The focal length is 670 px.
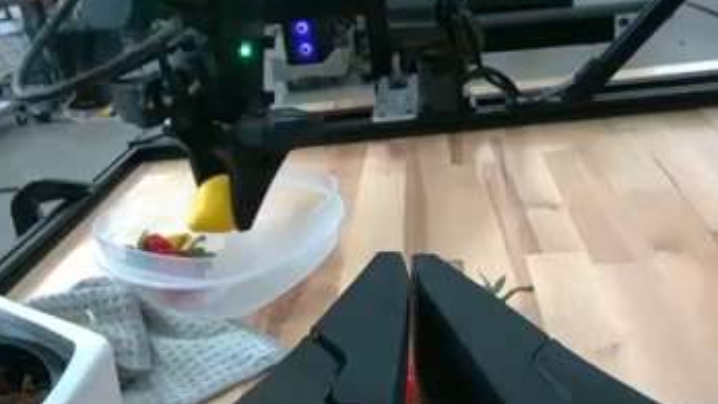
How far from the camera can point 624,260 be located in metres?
0.471

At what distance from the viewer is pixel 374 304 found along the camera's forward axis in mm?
84

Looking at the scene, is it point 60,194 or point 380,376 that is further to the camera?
point 60,194

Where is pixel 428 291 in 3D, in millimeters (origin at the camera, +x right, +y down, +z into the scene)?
(9, 12, 89)

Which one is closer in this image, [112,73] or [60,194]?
[112,73]

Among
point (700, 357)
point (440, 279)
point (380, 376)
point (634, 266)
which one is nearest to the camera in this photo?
point (380, 376)

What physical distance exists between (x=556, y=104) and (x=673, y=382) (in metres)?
0.456

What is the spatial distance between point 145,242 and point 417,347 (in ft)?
1.373

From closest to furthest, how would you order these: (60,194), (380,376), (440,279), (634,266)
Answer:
1. (380,376)
2. (440,279)
3. (634,266)
4. (60,194)

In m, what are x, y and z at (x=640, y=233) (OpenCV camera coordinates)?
(0.209, 0.023, 0.502)

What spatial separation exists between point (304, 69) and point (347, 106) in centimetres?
277.3

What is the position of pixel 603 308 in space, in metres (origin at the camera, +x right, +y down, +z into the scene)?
(0.152, 0.066, 0.422)

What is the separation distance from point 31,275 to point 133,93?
0.704ft

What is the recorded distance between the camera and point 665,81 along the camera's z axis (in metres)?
0.780

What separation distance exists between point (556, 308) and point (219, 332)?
21.4 centimetres

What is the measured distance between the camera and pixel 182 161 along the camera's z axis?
0.779 metres

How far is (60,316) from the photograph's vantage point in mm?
405

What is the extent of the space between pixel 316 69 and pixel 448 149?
2897 millimetres

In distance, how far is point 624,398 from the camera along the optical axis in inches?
2.47

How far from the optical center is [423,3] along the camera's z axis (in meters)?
0.669

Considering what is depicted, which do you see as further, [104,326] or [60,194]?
[60,194]

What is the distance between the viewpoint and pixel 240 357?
40.6 cm

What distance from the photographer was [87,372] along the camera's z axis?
0.625 feet
